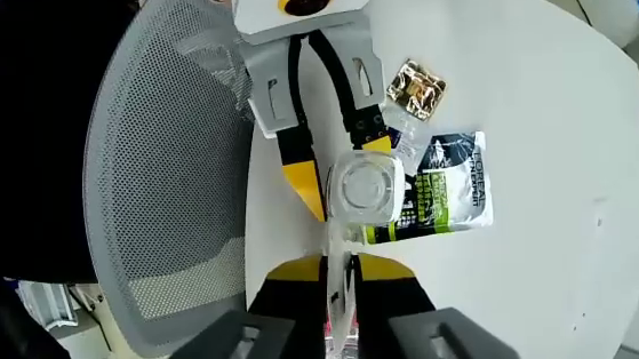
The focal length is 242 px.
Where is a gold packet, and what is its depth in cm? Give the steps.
Position in the image: (418, 92)
Opposite edges: (395, 76), (437, 105)
Size in pixels = √((437 - 395)² + (105 - 76)²) = 51 px
Actual size ≈ 6.2 cm
Distance = focal length · actual size / size in pixels = 242 · 6.2 / 51 = 29.4 cm
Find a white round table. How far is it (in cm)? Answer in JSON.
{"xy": [528, 102], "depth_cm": 27.5}
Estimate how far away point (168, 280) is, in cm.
18.4
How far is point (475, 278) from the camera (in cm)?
23.3
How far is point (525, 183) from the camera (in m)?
0.253
